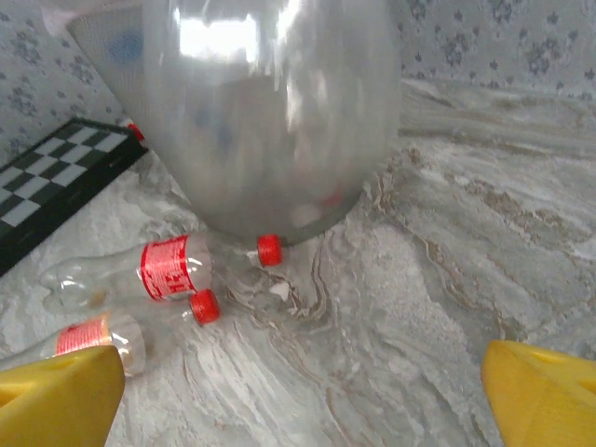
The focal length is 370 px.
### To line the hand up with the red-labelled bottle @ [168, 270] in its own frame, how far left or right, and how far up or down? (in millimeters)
Move the gripper 121 millimeters to the left and 109 millimeters down.

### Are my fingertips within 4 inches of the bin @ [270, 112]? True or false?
false

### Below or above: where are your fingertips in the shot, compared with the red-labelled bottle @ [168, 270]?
In the shot, the fingertips are below the red-labelled bottle @ [168, 270].

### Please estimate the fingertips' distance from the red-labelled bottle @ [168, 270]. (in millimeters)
Distance is 270 millimeters.

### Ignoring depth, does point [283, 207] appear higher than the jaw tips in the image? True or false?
True.

